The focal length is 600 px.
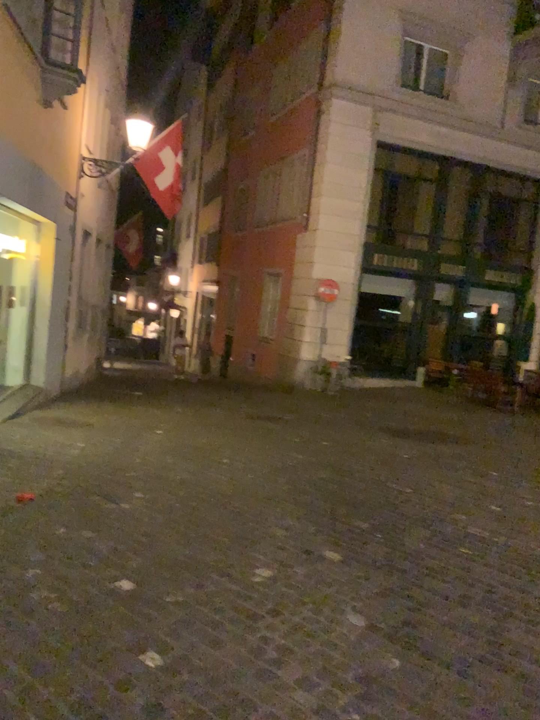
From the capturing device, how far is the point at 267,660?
2584 millimetres

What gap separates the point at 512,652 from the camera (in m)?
2.87

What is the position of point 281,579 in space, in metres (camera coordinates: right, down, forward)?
(0.07, 1.28, 3.40)

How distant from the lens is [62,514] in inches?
158

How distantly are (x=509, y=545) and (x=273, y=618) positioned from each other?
2.13 metres

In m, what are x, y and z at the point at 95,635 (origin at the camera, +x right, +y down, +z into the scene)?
(-0.76, 1.25, 2.64)

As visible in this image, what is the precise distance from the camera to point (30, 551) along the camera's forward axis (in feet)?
11.2

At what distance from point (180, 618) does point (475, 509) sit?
9.83ft

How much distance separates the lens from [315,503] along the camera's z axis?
4852 millimetres

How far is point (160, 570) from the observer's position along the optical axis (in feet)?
10.9

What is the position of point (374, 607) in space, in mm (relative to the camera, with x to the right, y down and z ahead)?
(552, 1341, 3156)

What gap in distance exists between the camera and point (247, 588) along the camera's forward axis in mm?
3248

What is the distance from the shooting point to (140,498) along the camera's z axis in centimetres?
453

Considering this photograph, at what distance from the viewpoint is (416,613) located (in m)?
3.14
